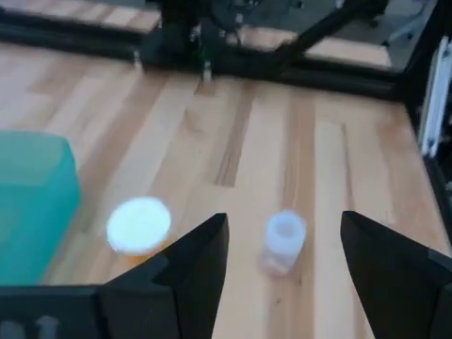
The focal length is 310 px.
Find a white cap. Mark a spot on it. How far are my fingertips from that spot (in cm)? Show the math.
Where the fingertips would meet: pixel (283, 226), depth ≈ 11.0 cm
White cap: pixel (137, 227), depth ≈ 21.8 cm
Forward = object depth - fingertip depth = 21.8 - 11.0 = 10.8 cm
Right of the fingertips ≈ -9.4 cm
Down from the fingertips ≈ 2.0 cm
Distance = sqrt(forward^2 + right^2 + down^2) = sqrt(10.8^2 + (-9.4)^2 + 2.0^2) = 14.5 cm
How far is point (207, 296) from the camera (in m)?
0.079
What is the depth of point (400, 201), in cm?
34.4
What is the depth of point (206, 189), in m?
0.329
